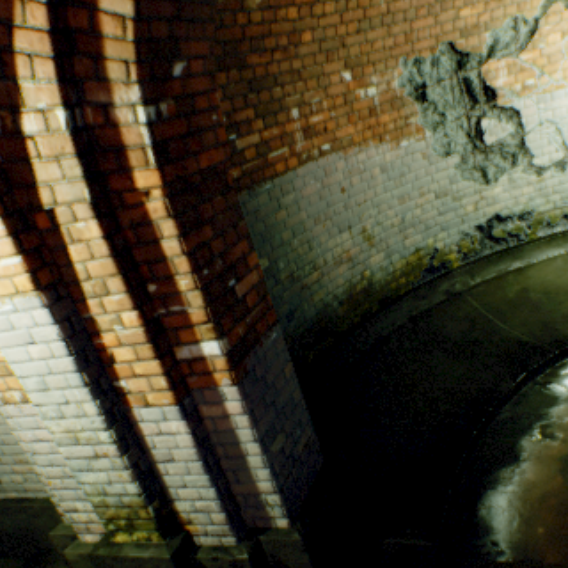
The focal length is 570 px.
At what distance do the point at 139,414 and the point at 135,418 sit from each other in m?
0.04

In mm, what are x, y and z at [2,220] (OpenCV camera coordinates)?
(-1258, -270, 2787)

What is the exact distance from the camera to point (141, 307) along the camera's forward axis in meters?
2.95

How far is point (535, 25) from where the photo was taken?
589 cm

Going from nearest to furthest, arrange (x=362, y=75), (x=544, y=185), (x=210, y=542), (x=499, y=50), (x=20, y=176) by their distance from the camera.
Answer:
(x=20, y=176)
(x=210, y=542)
(x=362, y=75)
(x=499, y=50)
(x=544, y=185)

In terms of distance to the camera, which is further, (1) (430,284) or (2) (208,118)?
(1) (430,284)

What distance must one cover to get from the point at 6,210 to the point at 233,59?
7.51ft

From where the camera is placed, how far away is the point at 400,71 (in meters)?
5.72

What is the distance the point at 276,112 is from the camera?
488cm

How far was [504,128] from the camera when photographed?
6.20m

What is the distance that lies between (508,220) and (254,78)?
348 cm

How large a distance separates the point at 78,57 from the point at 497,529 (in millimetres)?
3558

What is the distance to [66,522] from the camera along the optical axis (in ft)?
13.6

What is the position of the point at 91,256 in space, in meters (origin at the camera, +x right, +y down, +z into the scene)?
(-0.91, -0.12, 2.89)

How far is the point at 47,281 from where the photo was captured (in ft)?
9.71

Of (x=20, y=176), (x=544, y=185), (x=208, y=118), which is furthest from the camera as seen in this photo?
(x=544, y=185)

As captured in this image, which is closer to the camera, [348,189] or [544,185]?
[348,189]

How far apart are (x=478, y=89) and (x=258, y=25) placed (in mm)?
2698

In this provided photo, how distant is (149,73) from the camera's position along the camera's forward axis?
2666 millimetres

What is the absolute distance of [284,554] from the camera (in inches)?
131

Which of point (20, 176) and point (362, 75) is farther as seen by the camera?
point (362, 75)

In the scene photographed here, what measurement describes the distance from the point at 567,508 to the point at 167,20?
3651 millimetres

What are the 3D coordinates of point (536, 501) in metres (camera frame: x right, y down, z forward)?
(1.75, 1.50, 3.63)
